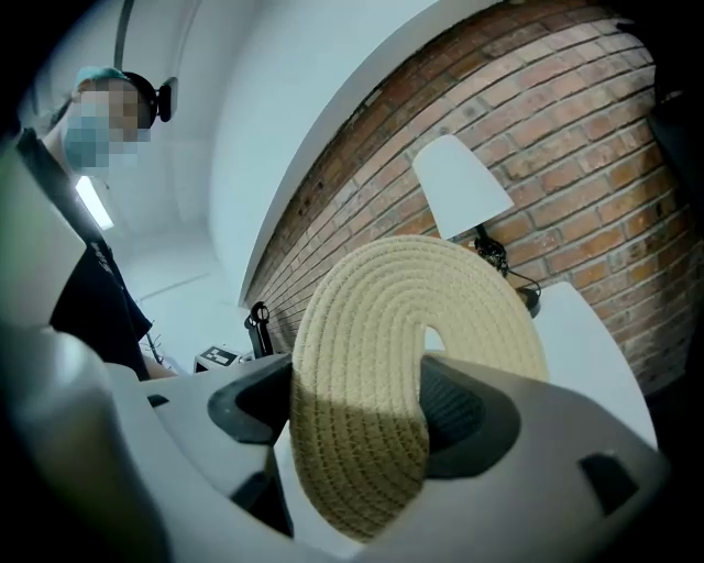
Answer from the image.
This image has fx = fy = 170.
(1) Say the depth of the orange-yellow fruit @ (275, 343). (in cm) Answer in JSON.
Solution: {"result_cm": null}
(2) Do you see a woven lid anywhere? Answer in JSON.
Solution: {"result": true}
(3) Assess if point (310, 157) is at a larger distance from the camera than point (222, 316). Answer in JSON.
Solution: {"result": false}
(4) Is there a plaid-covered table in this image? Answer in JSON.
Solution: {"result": false}
